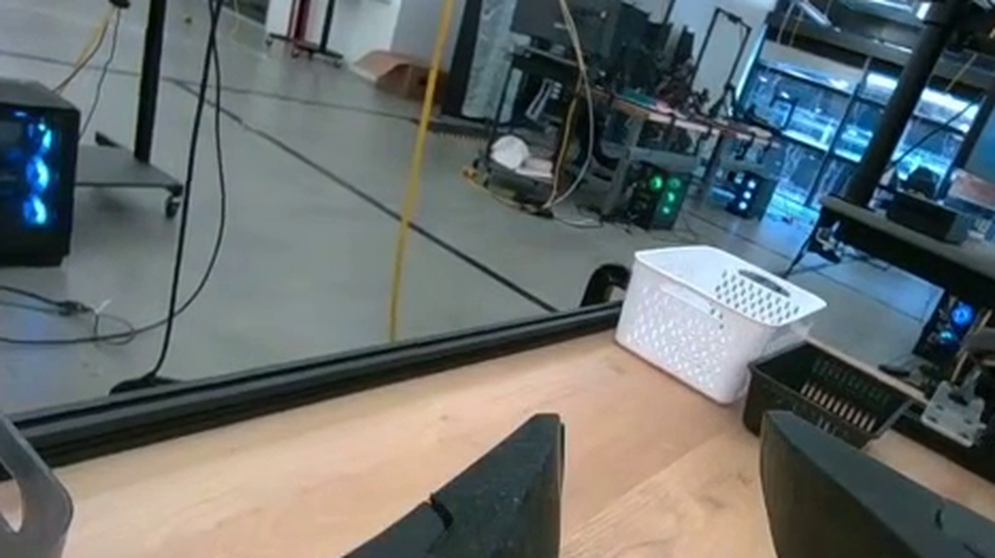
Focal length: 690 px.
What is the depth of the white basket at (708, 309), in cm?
60.3
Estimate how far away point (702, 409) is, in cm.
57.3
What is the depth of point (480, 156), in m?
5.144
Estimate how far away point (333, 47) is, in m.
6.346
